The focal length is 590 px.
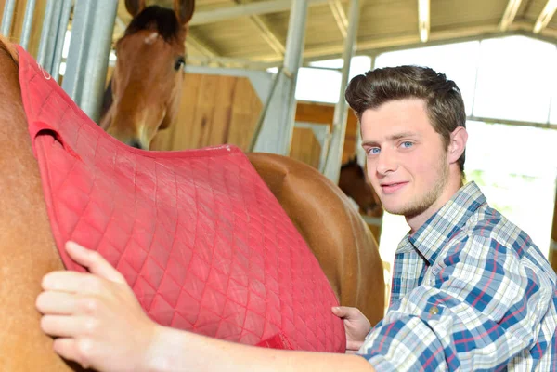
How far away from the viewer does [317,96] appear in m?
10.8

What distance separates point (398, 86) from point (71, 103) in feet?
1.78

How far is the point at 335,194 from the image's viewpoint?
156 cm

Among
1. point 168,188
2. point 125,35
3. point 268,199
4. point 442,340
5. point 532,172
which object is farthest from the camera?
point 532,172

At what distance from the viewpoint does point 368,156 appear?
44.8 inches

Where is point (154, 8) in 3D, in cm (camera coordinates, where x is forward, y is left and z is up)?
(271, 57, 81)

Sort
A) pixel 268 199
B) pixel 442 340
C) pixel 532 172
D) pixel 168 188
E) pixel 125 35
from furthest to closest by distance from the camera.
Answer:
pixel 532 172, pixel 125 35, pixel 268 199, pixel 168 188, pixel 442 340

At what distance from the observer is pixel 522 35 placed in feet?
34.0

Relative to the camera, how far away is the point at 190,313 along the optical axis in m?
0.76

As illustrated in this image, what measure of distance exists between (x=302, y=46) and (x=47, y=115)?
281 centimetres

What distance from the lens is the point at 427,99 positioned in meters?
1.02

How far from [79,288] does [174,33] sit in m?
2.30

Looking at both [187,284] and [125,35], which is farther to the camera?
[125,35]

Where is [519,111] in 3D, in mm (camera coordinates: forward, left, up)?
(10133, -4143, 1285)

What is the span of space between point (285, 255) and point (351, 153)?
29.9ft

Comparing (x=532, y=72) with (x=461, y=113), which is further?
(x=532, y=72)

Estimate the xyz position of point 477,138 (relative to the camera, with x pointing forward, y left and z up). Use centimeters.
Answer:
(1027, -347, 83)

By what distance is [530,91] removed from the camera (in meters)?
10.1

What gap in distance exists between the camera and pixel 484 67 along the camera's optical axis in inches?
410

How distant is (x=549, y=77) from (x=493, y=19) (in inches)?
54.3

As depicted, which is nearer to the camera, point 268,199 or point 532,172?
point 268,199

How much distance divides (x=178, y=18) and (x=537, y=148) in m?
8.68

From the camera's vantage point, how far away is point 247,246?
101 cm
